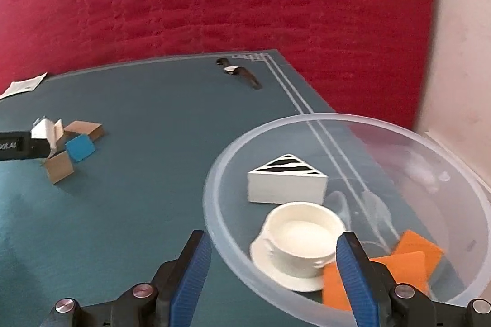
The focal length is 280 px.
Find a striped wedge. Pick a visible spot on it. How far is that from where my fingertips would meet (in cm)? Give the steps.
Where the fingertips would meet: at (272, 241), depth ≈ 12.9 cm
Striped wedge: at (287, 181), depth ≈ 21.0 cm
Ahead = object depth − fingertip depth = 21.0 − 12.9 = 8.1 cm
Right of the fingertips ≈ 1.2 cm
Down from the fingertips ≈ -2.4 cm
Total distance = √(ahead² + right² + down²) = √(8.1² + 1.2² + (-2.4)²) = 8.5 cm
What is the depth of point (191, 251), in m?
0.097
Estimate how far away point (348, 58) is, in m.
0.706
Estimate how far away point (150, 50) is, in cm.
61.0
